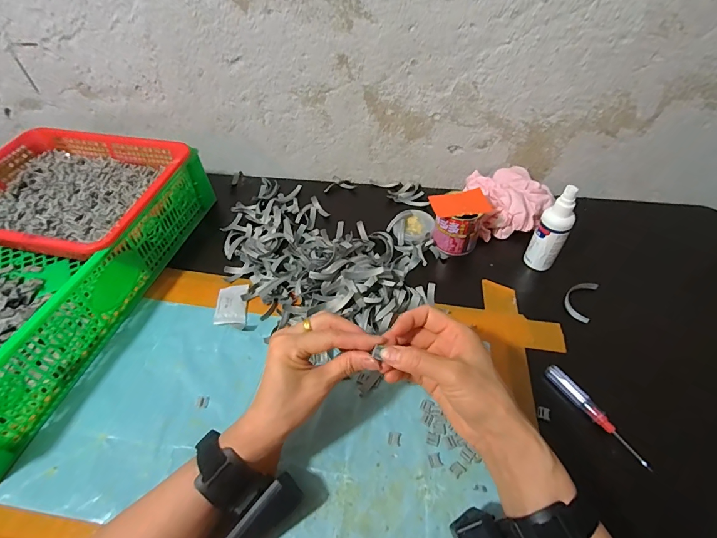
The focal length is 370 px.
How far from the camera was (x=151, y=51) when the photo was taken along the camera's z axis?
572mm

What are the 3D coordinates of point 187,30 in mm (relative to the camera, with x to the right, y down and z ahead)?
(-249, -347, 542)

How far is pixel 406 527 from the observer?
0.332 meters

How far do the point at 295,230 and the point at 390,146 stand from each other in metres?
0.215

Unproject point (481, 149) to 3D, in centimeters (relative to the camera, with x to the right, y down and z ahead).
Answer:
(20.1, -19.6, 60.8)

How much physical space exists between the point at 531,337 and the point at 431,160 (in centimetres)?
33.4

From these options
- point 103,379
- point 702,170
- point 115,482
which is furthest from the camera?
point 702,170

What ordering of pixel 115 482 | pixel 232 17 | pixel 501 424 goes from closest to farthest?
pixel 501 424 < pixel 115 482 < pixel 232 17

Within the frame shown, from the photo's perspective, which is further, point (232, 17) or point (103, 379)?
point (232, 17)

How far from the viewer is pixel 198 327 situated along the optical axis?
1.564 ft

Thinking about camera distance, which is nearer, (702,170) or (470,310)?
(470,310)

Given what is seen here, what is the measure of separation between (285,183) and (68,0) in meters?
0.392

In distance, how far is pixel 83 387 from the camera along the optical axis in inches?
16.69

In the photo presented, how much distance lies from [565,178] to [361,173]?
347 mm

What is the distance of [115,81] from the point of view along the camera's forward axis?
2.030 feet

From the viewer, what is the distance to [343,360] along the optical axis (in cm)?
32.3

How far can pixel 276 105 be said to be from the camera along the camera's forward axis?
1.993ft

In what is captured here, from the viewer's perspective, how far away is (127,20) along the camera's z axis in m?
0.546

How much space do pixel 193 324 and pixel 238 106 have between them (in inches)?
14.50

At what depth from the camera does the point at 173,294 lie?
1.709 ft

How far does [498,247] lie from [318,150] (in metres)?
0.347

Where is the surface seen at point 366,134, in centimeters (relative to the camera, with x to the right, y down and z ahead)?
(1.4, -22.3, 61.9)

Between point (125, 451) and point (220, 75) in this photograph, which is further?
point (220, 75)
